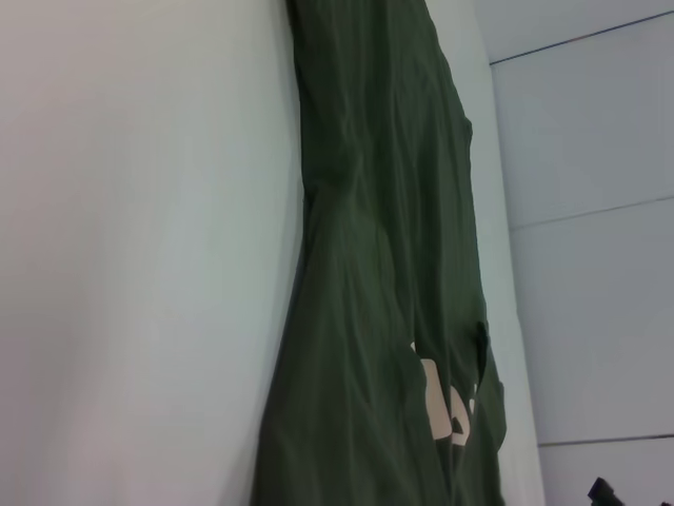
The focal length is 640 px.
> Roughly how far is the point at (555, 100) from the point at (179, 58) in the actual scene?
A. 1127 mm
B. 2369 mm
A.
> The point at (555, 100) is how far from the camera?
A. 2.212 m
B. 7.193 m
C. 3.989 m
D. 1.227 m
D.
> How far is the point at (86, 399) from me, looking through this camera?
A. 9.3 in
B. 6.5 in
B.
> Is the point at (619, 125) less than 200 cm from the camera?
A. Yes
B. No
A.
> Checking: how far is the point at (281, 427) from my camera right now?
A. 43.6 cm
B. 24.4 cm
B.
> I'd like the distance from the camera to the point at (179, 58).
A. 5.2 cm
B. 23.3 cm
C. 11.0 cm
B.
